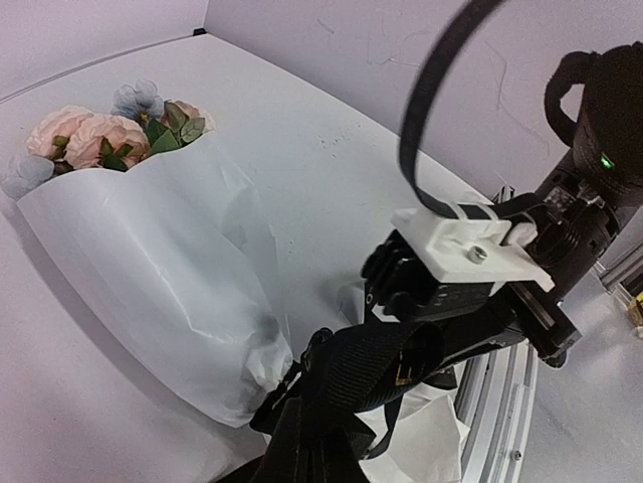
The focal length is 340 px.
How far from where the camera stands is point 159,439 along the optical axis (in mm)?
197

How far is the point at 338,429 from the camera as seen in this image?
7.4 centimetres

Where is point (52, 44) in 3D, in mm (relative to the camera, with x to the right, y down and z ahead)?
(-432, -316, 391)

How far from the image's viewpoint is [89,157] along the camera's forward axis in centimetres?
23.8

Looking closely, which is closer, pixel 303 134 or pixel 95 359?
pixel 95 359

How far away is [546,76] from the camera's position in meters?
0.424

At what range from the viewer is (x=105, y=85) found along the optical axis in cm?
42.9

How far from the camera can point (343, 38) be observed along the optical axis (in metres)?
0.562

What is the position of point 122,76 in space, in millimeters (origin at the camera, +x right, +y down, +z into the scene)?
(-309, -256, 454)

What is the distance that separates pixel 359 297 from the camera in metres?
0.335

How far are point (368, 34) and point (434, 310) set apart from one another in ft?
1.875

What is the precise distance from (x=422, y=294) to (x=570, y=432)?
379 millimetres

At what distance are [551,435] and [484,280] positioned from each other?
327 millimetres

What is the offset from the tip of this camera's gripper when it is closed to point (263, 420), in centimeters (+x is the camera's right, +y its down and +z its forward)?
(-2.7, 4.8, 7.2)

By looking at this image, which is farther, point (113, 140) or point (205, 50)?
point (205, 50)

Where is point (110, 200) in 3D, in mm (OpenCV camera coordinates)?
(-103, -18, 153)

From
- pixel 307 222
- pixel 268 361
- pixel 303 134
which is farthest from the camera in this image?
pixel 303 134

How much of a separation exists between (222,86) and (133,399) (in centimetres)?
47.9

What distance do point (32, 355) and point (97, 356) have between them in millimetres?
58

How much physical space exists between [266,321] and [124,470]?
0.155 metres

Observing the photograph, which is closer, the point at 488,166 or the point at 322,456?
the point at 322,456

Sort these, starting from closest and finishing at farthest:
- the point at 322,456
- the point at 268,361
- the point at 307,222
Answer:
the point at 322,456 → the point at 268,361 → the point at 307,222

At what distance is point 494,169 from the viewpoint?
0.558 meters

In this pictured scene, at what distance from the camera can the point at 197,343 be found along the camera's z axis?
15.9 cm

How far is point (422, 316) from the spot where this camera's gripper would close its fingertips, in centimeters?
5.1

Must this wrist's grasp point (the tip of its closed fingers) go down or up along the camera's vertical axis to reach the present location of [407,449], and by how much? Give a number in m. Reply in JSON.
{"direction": "down", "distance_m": 0.094}

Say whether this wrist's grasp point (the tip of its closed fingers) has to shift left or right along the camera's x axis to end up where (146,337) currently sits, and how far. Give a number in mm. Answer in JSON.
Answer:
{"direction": "left", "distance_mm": 87}
